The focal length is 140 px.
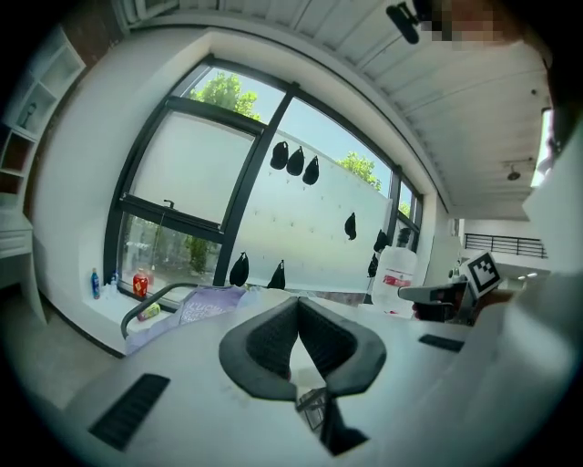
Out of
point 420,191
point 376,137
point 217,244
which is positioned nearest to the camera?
point 217,244

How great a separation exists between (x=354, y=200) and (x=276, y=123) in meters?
1.021

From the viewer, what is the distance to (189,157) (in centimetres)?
75.2

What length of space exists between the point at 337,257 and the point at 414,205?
194.0cm

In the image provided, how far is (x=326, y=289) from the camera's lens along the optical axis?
1.283 metres

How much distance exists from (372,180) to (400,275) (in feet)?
3.881

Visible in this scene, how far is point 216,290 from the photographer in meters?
0.528

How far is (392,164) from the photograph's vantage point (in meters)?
1.559

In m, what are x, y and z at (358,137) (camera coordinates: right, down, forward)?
(0.734, -1.089, 1.314)

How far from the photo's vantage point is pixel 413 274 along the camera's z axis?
0.736 metres

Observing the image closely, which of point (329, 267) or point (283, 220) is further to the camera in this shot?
point (329, 267)

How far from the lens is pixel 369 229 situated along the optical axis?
1.453 m

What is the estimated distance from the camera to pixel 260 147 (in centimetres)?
87.3

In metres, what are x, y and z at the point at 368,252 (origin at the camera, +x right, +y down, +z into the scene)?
(0.856, 0.232, 1.473)

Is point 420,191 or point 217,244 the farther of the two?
point 420,191

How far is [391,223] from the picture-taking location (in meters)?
1.528

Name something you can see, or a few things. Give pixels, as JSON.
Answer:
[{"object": "purple shirt", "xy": [210, 304]}]

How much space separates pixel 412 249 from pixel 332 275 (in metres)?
1.659
